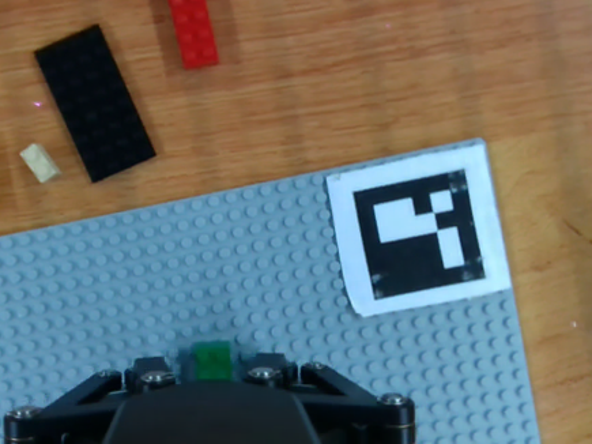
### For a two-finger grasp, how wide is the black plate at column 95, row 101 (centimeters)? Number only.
3.1

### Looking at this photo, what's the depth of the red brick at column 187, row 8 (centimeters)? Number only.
26.6

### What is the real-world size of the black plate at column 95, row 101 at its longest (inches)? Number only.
2.5

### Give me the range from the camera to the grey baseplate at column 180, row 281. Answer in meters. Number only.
0.279

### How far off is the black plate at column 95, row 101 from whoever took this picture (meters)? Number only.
0.275

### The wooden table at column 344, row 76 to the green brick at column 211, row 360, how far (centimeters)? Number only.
14.0

